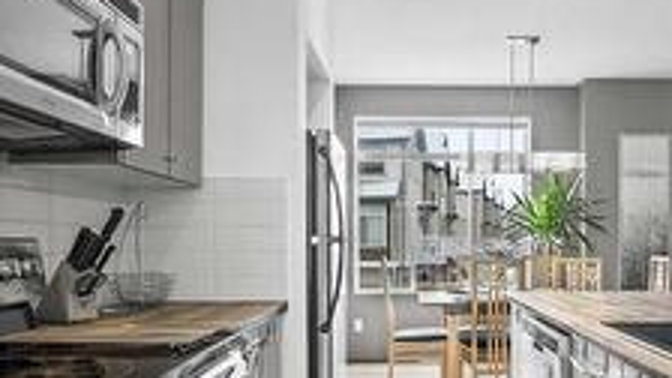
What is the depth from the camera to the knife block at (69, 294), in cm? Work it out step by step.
Opposite edges: (38, 302), (100, 302)
True span across the line of sight ≈ 16.5 cm
Span in pixels = 100 − 38 = 62 px
Focal length ≈ 830 px
Depth = focal length × true span / span in pixels = 830 × 16.5 / 62 = 220.9 cm
